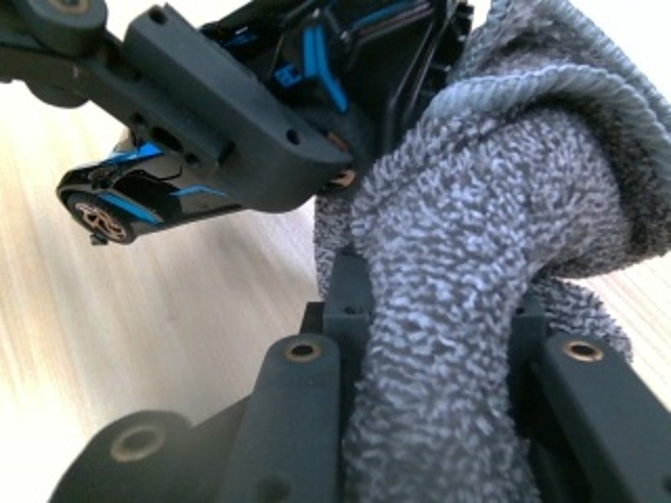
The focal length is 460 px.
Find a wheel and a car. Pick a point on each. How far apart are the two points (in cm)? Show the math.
Wheel: pixel (99, 214), depth ≈ 13.9 cm
Car: pixel (351, 45), depth ≈ 8.1 cm
Offset in the image plane ≈ 8.4 cm
Depth offset = 13.9 − 8.1 = 5.8 cm
Total distance = √(offset in the image plane² + depth offset²) = √(8.4² + 5.8²) = 10.2 cm
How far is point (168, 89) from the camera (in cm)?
7.5
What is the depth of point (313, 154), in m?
0.080
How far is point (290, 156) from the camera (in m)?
0.079
